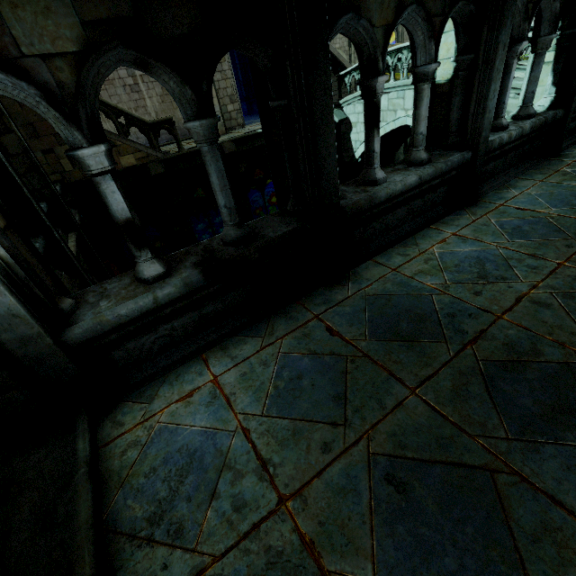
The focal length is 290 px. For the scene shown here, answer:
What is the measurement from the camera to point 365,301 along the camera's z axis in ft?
11.8

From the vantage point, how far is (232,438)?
8.06 ft

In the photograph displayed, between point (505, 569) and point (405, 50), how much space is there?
1529cm

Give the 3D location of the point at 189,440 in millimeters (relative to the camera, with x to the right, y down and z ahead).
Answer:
(-859, 1330, 2512)

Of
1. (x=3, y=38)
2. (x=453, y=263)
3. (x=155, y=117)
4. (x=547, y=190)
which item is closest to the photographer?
(x=3, y=38)

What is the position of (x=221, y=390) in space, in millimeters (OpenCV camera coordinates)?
(-662, 1022, 2883)

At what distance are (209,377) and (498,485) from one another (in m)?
2.52

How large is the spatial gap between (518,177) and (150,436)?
7.61 metres

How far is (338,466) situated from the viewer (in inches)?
84.3

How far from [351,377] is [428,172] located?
3321 millimetres

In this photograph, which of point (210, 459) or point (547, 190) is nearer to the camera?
point (210, 459)

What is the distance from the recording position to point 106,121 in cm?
1444

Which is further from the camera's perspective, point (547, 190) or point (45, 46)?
point (547, 190)

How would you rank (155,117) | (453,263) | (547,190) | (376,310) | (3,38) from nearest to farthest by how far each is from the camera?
(3,38) → (376,310) → (453,263) → (547,190) → (155,117)

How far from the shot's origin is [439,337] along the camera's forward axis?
9.62 ft

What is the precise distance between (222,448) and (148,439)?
728mm

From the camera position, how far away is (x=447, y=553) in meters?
1.68

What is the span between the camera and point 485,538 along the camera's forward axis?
1697mm

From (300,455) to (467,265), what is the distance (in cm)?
321

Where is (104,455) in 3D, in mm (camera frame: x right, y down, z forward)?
(-1612, 1478, 2535)

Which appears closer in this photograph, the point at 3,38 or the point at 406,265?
the point at 3,38

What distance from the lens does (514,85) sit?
899cm
